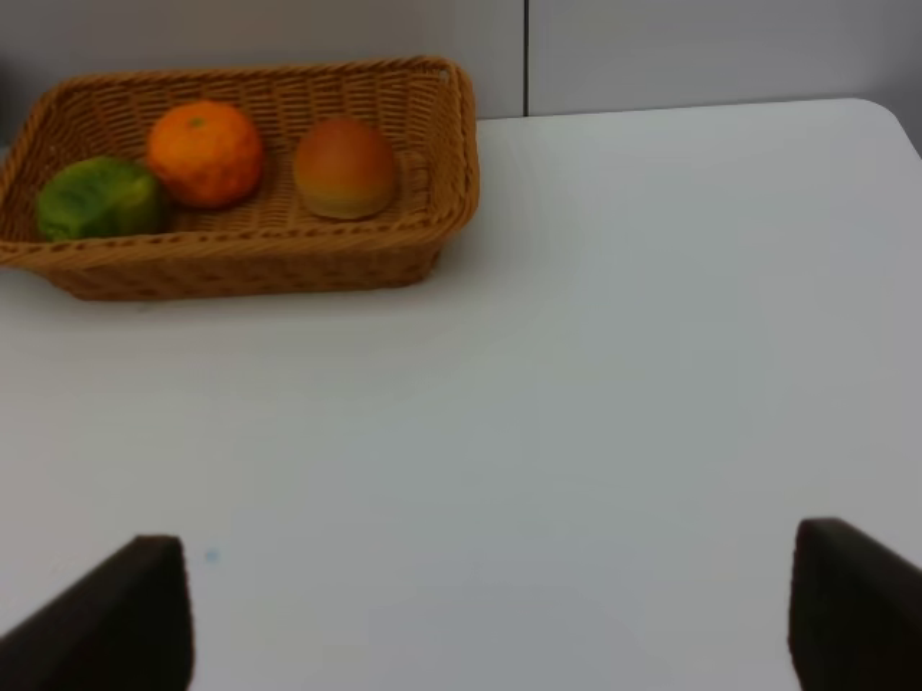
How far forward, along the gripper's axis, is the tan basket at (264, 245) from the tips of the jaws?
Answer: I'd say 37.5 centimeters.
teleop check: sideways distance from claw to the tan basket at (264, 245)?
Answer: Probably 11.3 centimeters left.
